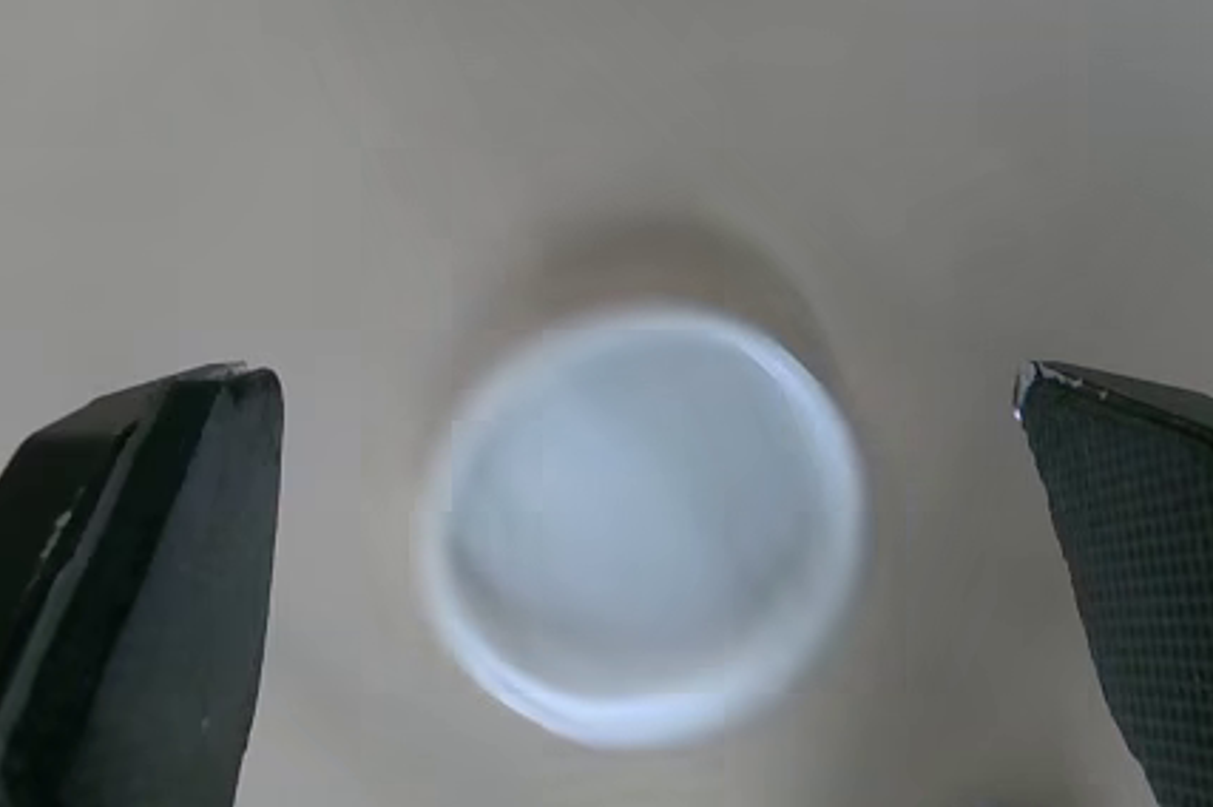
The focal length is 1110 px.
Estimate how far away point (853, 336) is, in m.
0.159
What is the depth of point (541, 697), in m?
0.153
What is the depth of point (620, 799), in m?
0.159
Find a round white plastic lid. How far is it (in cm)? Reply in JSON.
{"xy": [643, 521], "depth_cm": 15.5}
